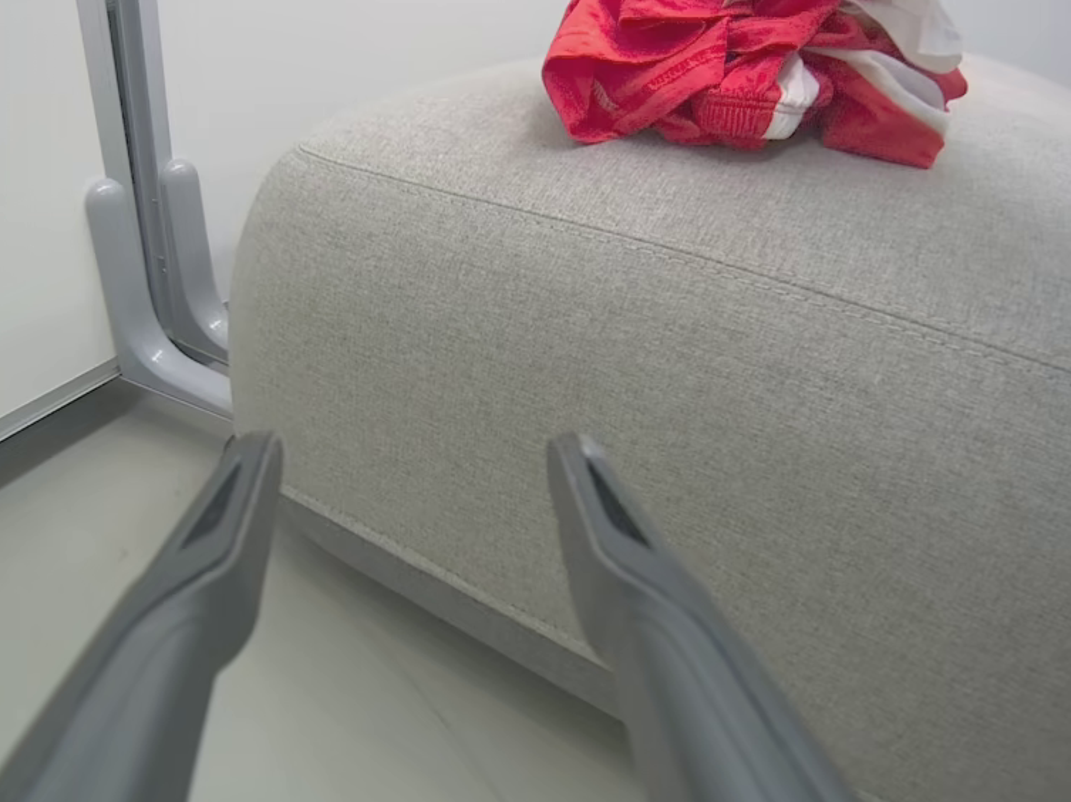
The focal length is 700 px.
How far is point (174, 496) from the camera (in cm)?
62.2
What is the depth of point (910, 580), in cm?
26.3
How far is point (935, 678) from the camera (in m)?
0.272
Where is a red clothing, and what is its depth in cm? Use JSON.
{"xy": [736, 56], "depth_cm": 31.8}
